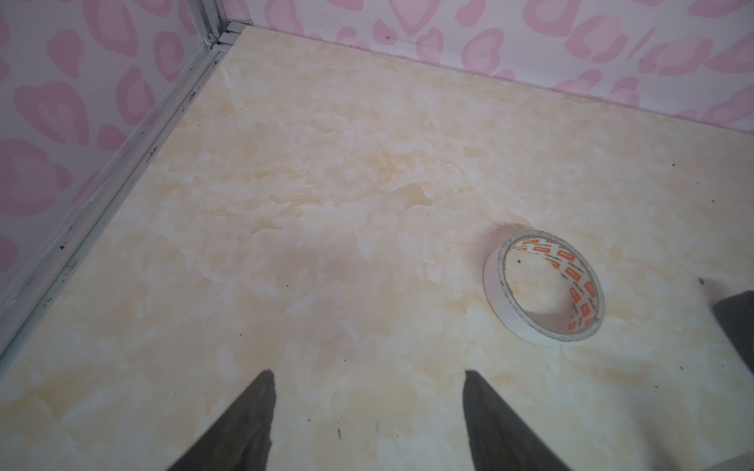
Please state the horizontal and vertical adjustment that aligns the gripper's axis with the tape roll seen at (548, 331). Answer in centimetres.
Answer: right by 14.0, down by 6.4
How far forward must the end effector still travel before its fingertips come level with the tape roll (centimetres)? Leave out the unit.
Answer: 8.6
